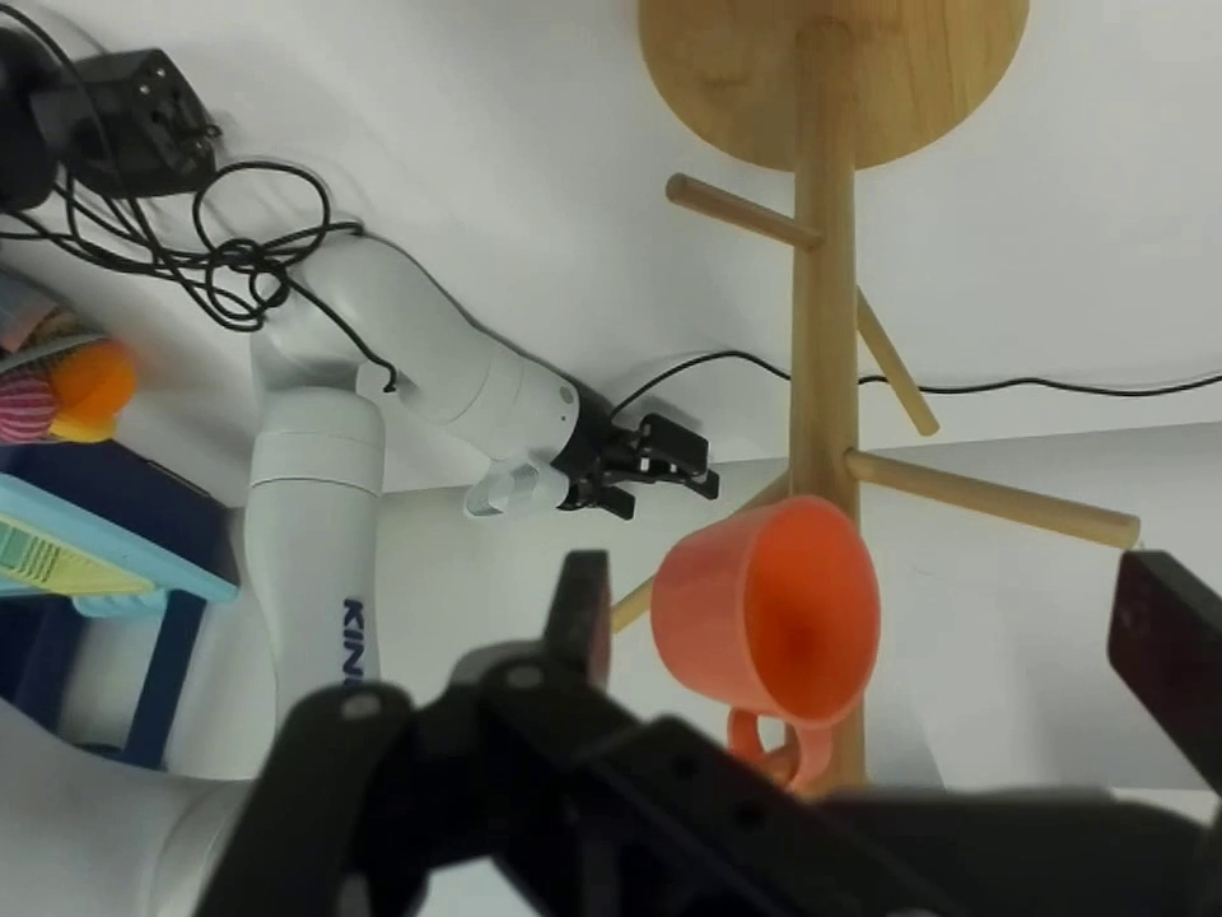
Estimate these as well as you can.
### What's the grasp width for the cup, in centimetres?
6.1

